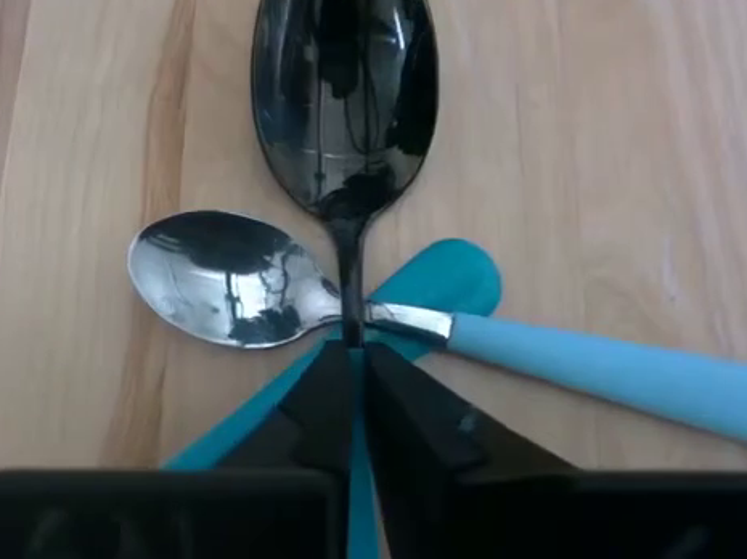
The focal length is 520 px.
> Give the straight-line distance between the long light-blue handle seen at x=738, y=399 and the tool tip.
It measures 7.3 cm.
> How much does the wrist need to advance for the fingertips to be even with the dark spoon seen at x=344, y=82?
Around 2.5 cm to go.
> Should the arm shift up or down, in the image from its camera, to be aimed at the dark spoon?
Up, in the camera frame.
